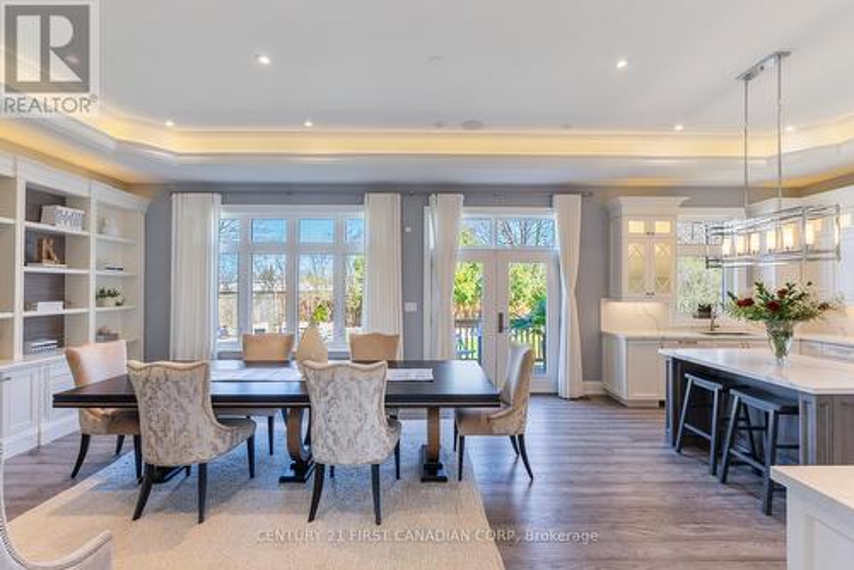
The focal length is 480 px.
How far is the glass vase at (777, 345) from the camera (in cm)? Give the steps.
Edges: (779, 320), (779, 365)
True size ≈ 32.3 cm
Size in pixels = 365 - 320 = 45 px
Depth = focal length * true size / size in pixels = 480 * 32.3 / 45 = 344.5 cm
